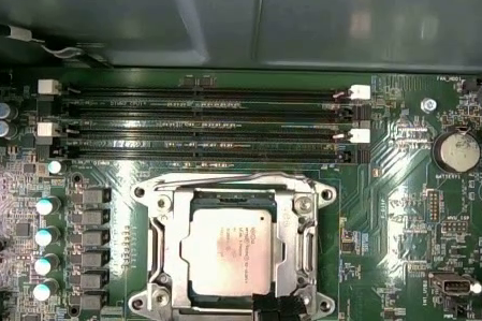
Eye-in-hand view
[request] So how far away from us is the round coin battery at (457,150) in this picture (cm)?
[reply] about 21.1 centimeters
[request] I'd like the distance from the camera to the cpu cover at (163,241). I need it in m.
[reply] about 0.208 meters
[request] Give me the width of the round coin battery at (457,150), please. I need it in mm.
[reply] about 23 millimeters
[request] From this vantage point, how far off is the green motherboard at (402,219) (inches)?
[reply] about 8.5 inches
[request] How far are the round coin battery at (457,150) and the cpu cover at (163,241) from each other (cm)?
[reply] about 15.3 centimeters
